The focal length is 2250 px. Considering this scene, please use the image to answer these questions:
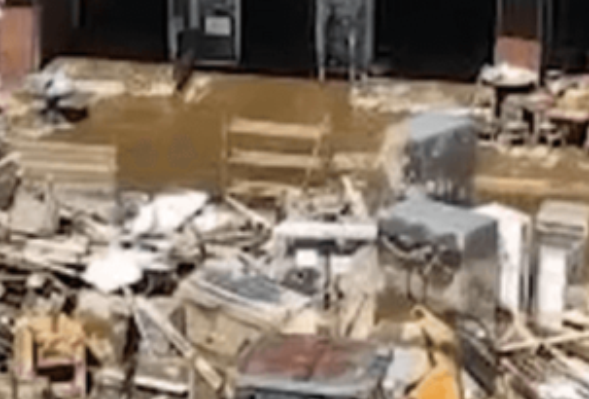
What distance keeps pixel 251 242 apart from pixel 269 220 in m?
0.77

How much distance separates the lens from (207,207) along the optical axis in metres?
28.7

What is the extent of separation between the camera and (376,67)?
3597cm

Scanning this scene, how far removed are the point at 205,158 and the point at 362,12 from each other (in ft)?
15.7

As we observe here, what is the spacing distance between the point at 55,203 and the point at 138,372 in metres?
4.35

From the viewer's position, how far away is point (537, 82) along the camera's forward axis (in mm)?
34459

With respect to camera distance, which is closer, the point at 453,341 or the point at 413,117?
the point at 453,341

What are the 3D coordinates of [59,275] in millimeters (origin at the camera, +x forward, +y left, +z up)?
(26808, 2802, -903)

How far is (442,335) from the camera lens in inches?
953

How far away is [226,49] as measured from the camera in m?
36.5

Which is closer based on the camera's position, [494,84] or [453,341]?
[453,341]

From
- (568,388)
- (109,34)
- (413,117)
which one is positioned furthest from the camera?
(109,34)

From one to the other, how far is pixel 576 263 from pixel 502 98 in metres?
7.69

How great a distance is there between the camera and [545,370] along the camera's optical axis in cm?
2459

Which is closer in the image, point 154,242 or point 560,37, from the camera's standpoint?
point 154,242

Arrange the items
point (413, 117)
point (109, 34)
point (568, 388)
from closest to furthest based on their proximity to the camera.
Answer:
point (568, 388) → point (413, 117) → point (109, 34)

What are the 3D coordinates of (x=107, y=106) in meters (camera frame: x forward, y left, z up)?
(34.80, 2.89, 1.44)

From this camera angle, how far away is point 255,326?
24.8m

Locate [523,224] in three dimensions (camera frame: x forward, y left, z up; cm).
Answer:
(2634, -268, -30)

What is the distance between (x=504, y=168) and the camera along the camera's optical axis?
106 feet

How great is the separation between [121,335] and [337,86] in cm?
1124

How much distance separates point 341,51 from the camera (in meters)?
36.0

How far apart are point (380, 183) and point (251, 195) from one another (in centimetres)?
184
